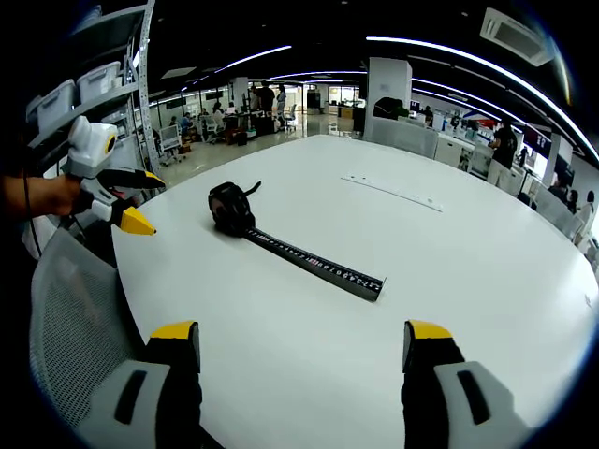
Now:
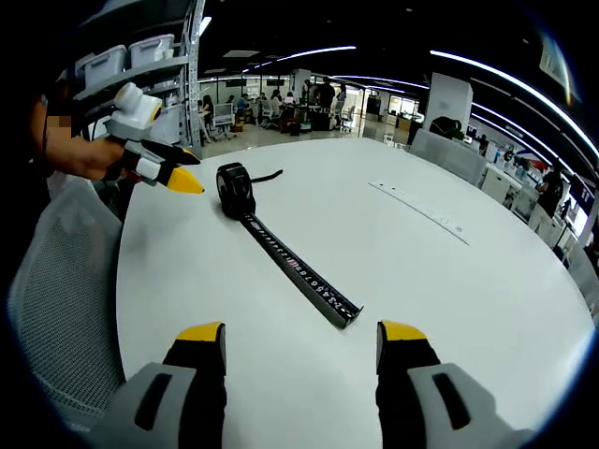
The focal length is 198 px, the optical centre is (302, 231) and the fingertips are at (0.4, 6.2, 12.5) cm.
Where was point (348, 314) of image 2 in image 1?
[375, 287]
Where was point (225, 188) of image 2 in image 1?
[223, 209]
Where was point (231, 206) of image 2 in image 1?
[232, 225]
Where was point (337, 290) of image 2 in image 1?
[359, 272]
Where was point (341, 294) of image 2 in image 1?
[363, 274]
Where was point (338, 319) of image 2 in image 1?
[369, 294]
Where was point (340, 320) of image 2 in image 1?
[371, 294]
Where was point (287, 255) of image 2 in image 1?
[305, 256]
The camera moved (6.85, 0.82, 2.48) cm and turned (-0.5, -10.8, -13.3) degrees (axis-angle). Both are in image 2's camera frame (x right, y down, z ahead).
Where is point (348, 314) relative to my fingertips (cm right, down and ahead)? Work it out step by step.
In image 1: (375, 287)
Lens distortion: small
With the camera's turn undone = (375, 287) rotated by (0.5, 10.8, 13.3) degrees = (404, 311)
Shift in x = 404 - 348 = 56 px
Pixels from centre = 404 - 302 = 102 px
Depth = (focal length · move right - pixels from centre · move ahead) / shift = (198 · 6.85 - 102 · 2.48) / 56 = (1356.3 - 252.96) / 56 = 1103.34 / 56 = 19.7 cm
Right of the camera ≈ 4.9 cm
Down from the camera ≈ 9.0 cm
From the fingertips = (right, down, depth) - fingertips = (4.9, 9.0, 19.7) - (0.4, 6.2, 12.5) = (4.5, 2.8, 7.2) cm
Would closing now pinch that exact spot? no
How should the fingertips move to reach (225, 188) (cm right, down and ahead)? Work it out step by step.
In image 1: (223, 209)
Lens distortion: small
With the camera's turn undone = (223, 209) rotated by (0.5, 10.8, 13.3) degrees = (270, 196)
Shift in x = 270 - 225 = 45 px
Pixels from centre = 270 - 302 = -32 px
Depth = (focal length · move right - pixels from centre · move ahead) / shift = (198 · 6.85 - (-32) · 2.48) / 45 = (1356.3 - (-79.36)) / 45 = 1435.66 / 45 = 31.9 cm
Right of the camera ≈ -13.5 cm
Down from the camera ≈ -7.5 cm
From the fingertips = (right, down, depth) - fingertips = (-13.5, -7.5, 31.9) - (0.4, 6.2, 12.5) = (-13.9, -13.7, 19.4) cm
Would closing now pinch that exact spot? no
